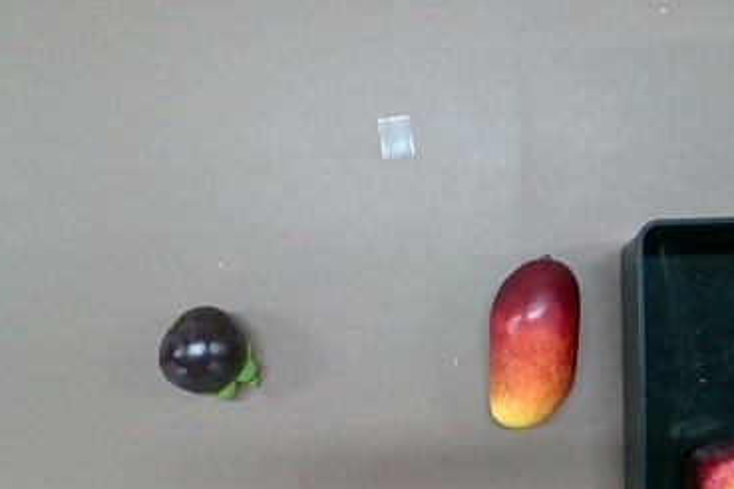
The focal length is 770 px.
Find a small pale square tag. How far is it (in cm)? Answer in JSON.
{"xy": [398, 136], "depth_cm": 57.1}
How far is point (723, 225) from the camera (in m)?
0.489
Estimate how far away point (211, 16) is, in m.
0.568
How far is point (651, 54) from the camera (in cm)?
56.2
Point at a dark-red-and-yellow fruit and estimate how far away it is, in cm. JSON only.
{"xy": [534, 342], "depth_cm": 52.4}
